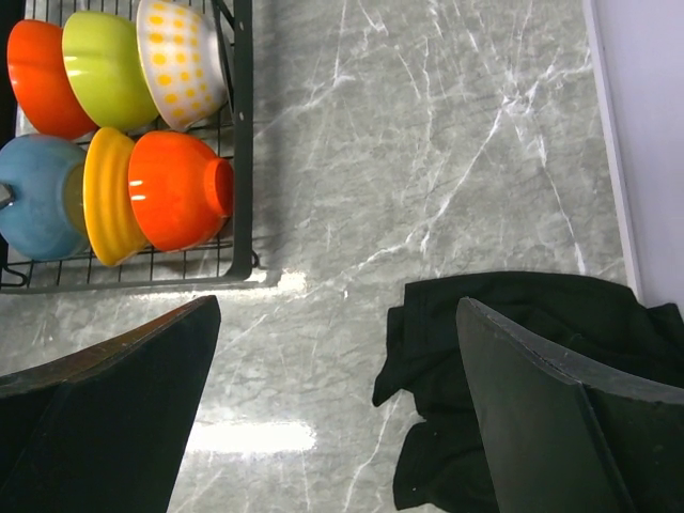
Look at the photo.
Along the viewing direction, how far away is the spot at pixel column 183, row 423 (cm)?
11.8 centimeters

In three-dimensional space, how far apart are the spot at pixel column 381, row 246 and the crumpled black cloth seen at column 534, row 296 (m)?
0.149 meters

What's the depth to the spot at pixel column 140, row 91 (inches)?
15.3 inches

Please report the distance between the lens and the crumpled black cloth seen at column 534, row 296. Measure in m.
0.375 meters

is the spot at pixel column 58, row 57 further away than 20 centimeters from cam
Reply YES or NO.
YES

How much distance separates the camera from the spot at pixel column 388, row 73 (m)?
0.440 meters

